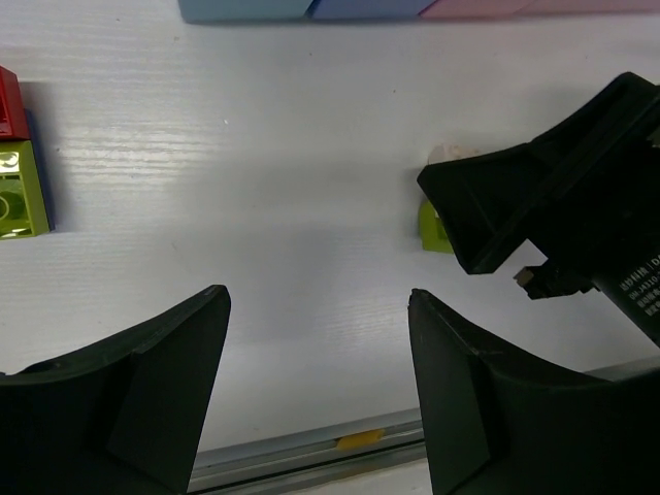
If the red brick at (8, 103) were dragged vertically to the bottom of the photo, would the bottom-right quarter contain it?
No

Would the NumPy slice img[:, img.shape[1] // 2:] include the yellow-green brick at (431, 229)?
Yes

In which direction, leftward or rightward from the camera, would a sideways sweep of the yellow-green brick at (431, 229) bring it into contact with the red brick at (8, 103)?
Leftward

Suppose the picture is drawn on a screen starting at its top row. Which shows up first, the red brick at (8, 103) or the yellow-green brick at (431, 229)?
The red brick

